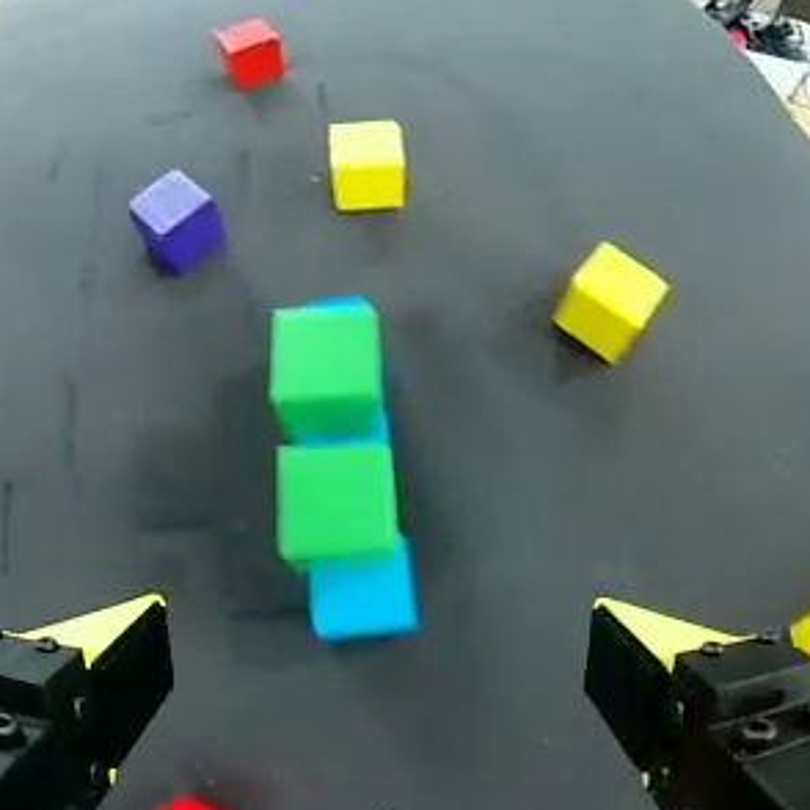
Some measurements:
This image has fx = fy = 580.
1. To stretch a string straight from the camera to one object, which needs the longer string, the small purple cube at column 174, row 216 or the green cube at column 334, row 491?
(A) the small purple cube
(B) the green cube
A
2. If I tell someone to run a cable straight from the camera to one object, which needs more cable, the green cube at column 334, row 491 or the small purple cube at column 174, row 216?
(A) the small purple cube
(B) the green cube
A
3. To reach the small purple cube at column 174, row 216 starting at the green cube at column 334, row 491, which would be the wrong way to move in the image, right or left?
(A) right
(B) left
A
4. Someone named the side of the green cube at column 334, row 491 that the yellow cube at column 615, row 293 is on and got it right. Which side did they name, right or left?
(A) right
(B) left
A
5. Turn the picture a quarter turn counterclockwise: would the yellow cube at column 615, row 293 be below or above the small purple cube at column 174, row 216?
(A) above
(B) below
A
